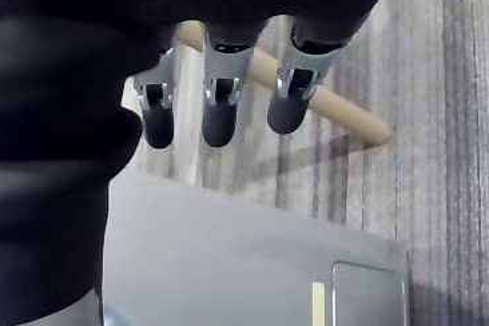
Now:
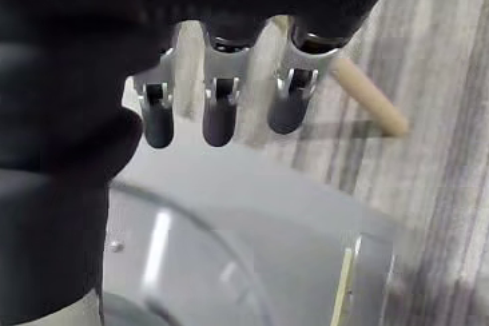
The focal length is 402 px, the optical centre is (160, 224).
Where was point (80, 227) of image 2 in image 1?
on the gripper
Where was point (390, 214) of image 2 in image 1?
[394, 237]
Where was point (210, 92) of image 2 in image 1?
on the gripper
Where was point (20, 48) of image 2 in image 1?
on the gripper
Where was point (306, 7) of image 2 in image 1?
on the gripper
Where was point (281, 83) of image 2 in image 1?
on the gripper
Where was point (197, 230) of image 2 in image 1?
out of view
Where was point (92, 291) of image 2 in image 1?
on the gripper
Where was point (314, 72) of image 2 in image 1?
on the gripper
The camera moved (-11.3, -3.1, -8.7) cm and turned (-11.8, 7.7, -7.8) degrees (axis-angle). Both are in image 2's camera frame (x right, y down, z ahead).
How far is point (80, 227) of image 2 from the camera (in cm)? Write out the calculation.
Same point in image 1: it moves with the camera, so can't triangulate
Estimated depth ~ 6.6 cm
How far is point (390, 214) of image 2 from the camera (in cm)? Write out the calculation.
Same point in image 1: (394, 237)
Lens distortion: small
Without the rotation = (394, 237) rotated by (11.8, -7.7, 7.8) degrees = (330, 182)
Shift in x = 330 - 390 = -60 px
Pixels from centre = 330 - 160 = 170 px
Depth = (focal length * move right - pixels from centre * move ahead) / shift = (402 * (-11.3) - 170 * (-8.7)) / (-60) = (-4542.6 - (-1479)) / (-60) = -3063.6 / (-60) = 51.1 cm
